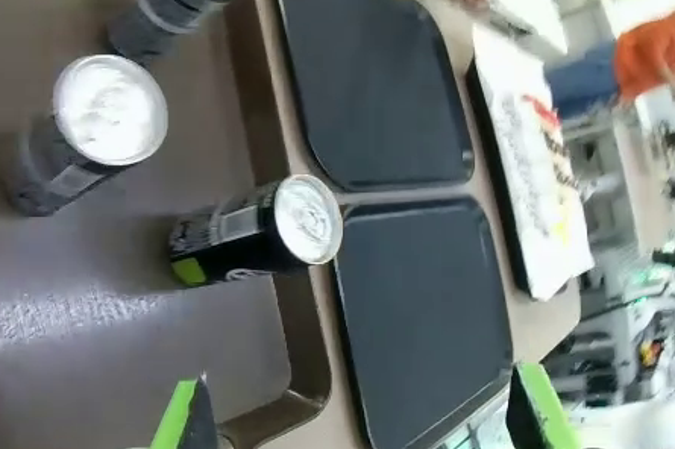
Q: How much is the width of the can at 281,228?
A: About 1.8 in
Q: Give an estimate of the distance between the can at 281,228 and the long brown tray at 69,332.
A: About 5.8 in
